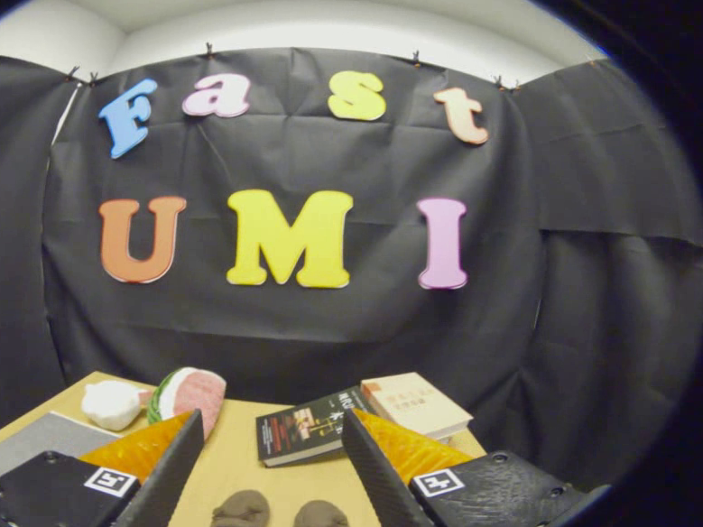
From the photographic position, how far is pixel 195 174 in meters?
0.77

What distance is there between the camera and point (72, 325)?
2.171ft

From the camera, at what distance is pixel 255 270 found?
0.79m

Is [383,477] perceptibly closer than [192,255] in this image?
Yes

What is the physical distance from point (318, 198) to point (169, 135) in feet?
1.88

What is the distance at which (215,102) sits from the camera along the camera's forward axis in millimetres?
776

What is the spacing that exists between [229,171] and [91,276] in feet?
2.06

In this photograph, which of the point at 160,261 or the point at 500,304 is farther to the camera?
the point at 500,304

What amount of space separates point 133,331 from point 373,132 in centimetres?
108.8

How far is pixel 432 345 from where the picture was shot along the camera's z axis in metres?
0.86

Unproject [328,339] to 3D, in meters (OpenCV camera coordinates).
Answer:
(-0.059, 0.248, 0.803)

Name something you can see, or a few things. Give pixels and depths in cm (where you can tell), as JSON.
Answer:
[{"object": "grey mat", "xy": [36, 441]}, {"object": "pale book", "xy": [417, 405], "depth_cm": 51.0}, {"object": "wooden table", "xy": [230, 473], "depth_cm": 37.6}, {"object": "dark book", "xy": [300, 427], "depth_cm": 49.4}]

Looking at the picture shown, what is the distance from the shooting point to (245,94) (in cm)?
79.5

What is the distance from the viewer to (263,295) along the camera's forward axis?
0.79 m

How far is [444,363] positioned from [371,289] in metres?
0.38

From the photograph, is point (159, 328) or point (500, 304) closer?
point (159, 328)

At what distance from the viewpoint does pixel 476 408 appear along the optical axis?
89.0 cm

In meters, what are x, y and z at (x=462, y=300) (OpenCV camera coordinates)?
(0.361, 0.127, 0.878)
